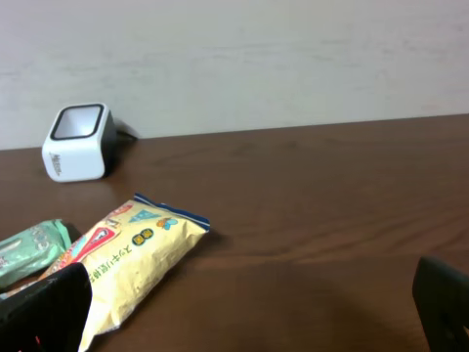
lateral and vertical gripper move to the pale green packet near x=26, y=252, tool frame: left by 21.7 cm; down by 12.7 cm
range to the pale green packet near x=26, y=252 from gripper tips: 30.6 cm
